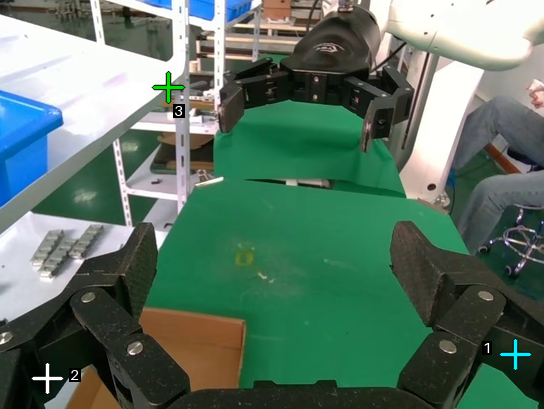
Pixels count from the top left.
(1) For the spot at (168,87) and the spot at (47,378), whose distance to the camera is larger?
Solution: the spot at (168,87)
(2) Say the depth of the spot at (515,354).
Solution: 9.9 centimeters
